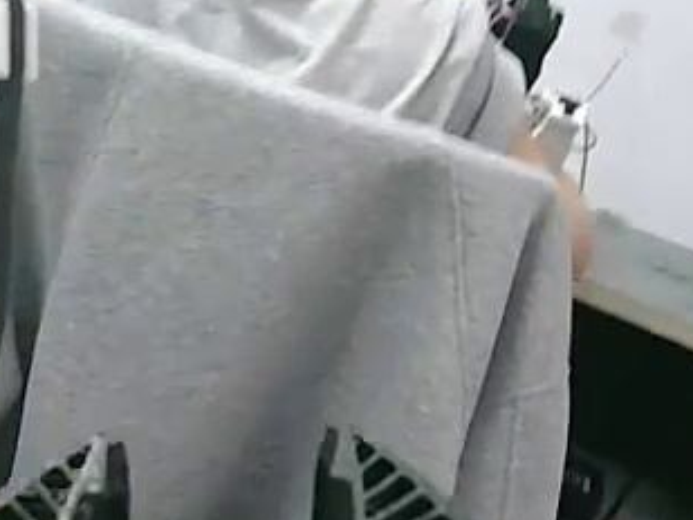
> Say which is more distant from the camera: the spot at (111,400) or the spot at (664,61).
the spot at (664,61)
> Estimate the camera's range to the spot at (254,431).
about 22.3 inches
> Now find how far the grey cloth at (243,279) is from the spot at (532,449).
about 7.7 inches
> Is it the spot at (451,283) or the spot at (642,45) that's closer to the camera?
the spot at (451,283)
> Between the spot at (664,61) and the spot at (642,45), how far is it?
about 1.6 inches
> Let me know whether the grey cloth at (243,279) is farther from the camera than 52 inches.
no
